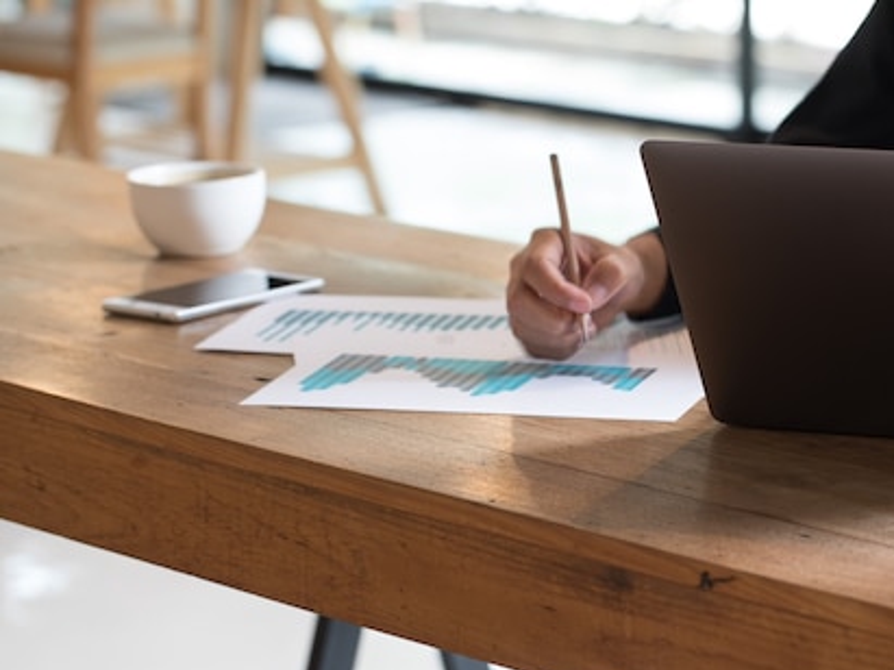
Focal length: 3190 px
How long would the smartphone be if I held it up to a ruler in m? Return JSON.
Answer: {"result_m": 0.14}
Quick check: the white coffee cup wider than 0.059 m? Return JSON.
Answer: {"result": true}
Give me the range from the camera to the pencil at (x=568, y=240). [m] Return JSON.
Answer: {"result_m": 1.93}
